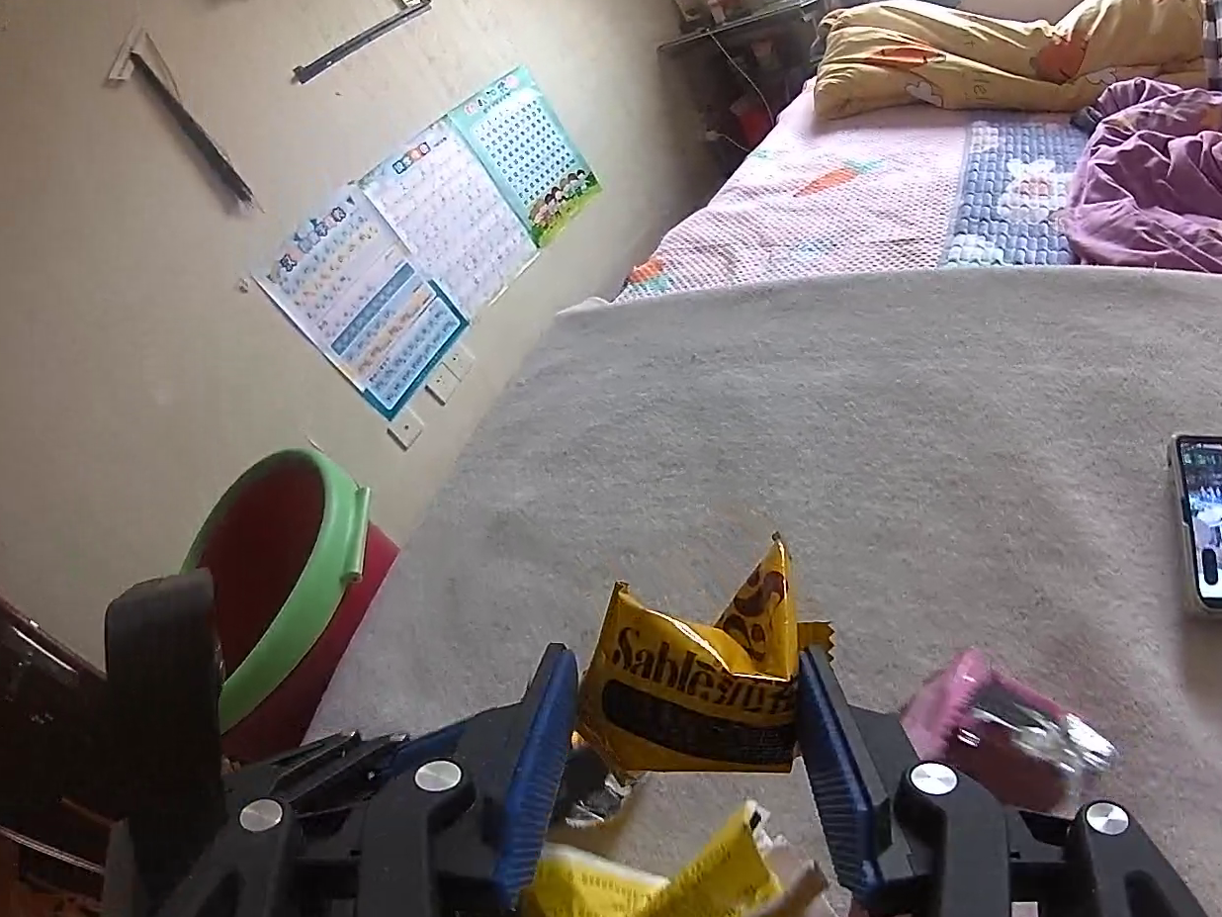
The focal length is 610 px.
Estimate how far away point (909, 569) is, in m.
0.200
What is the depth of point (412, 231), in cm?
141.9
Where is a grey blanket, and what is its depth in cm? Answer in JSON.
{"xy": [951, 447], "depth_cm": 22.0}
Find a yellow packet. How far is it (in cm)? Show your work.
Pixel: (670, 692)
Edge pixels: (595, 651), (799, 653)
Size in the image = sqrt((799 - 595)^2 + (653 - 651)^2) = 204 px
Physical size ≈ 4.0 cm
Distance from the camera = focal length * physical size / size in the image = 610 * 4.0 / 204 = 12.0 cm
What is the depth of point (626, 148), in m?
2.001
